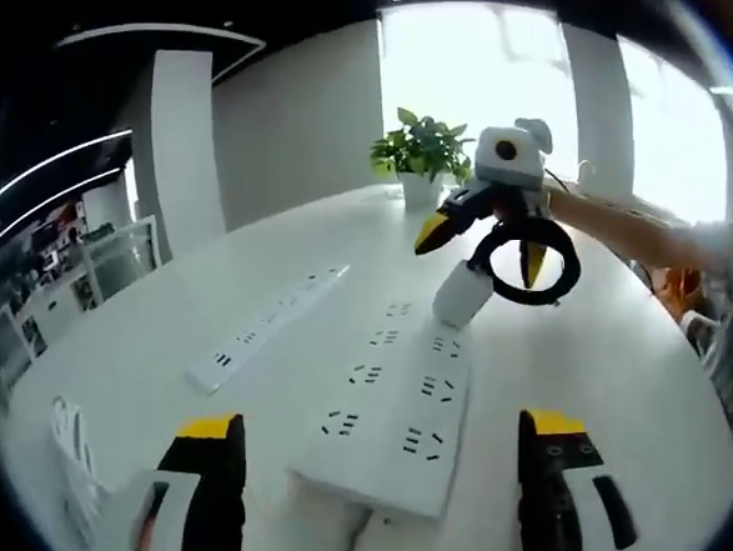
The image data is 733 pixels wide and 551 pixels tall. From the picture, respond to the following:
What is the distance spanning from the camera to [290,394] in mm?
198

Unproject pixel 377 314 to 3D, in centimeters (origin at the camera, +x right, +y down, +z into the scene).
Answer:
(1.3, 4.4, 30.0)

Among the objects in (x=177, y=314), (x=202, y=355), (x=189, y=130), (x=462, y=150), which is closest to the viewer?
(x=202, y=355)

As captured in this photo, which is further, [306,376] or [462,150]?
[462,150]

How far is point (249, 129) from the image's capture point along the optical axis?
2.426m

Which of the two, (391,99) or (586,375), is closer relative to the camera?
(586,375)

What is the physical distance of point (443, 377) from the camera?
6.63 inches

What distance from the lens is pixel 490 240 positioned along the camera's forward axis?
7.60 inches

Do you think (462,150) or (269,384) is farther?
(462,150)

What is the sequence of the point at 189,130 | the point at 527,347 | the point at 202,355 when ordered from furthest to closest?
the point at 189,130
the point at 202,355
the point at 527,347

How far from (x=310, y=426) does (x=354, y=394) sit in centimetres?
4.6

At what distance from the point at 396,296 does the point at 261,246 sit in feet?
1.358

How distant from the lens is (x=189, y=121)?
1718 millimetres

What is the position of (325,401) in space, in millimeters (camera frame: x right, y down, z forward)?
(-33, 99, 190)

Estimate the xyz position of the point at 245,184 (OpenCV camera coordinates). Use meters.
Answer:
(-1.408, -1.077, 2.726)

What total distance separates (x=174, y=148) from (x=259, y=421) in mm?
2523

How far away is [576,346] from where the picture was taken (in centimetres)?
20.5

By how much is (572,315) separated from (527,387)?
154 mm

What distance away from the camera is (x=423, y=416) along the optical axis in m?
0.140

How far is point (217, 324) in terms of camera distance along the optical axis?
12.06 inches

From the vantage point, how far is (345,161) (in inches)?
90.38

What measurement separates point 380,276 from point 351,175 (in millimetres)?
2158

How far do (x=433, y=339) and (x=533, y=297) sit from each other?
0.104m
